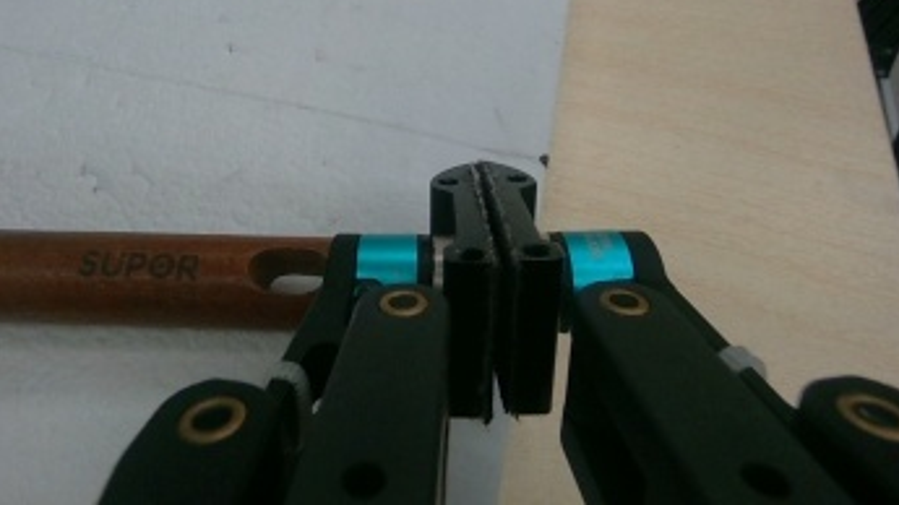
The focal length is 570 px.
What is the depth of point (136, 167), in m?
0.135
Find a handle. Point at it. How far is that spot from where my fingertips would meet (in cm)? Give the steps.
Where the fingertips would meet: at (463, 224), depth ~ 11.2 cm
Handle: at (63, 272), depth ~ 10.8 cm
Ahead = object depth - fingertip depth = 10.8 - 11.2 = -0.4 cm
Right of the fingertips ~ -7.7 cm
Down from the fingertips ~ 0.9 cm
Straight-line distance = sqrt(ahead**2 + right**2 + down**2) = sqrt((-0.4)**2 + (-7.7)**2 + 0.9**2) = 7.8 cm
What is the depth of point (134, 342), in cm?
11.4
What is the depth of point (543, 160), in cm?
14.0
